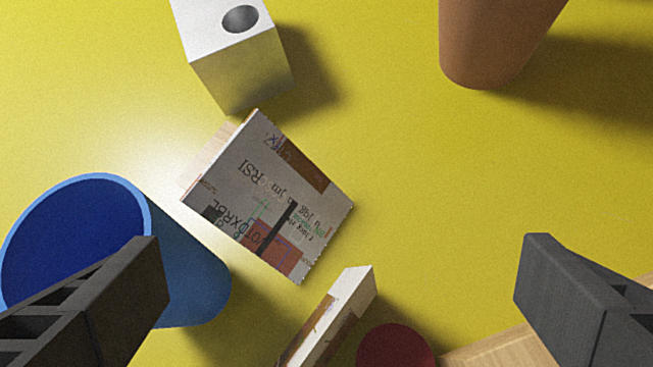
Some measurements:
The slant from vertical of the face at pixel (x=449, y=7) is 7 degrees.
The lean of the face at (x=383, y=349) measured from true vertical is 90 degrees.
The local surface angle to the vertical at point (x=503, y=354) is 89 degrees.
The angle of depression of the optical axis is 64 degrees.
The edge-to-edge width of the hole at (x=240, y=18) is 28 mm.
